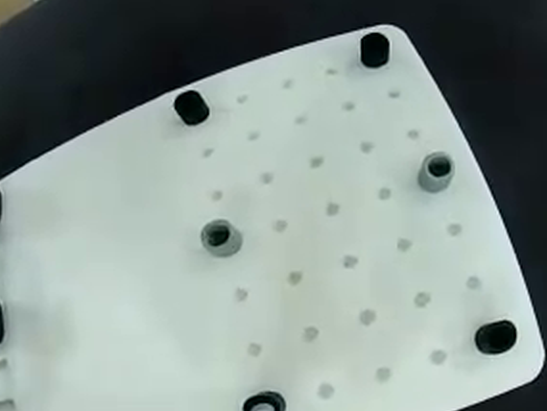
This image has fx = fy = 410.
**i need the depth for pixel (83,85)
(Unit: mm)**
205

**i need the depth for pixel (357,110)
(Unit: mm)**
156

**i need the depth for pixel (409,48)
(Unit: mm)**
162

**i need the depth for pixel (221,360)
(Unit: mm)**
133

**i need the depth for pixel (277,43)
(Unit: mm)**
182

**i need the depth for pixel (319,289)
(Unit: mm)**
135

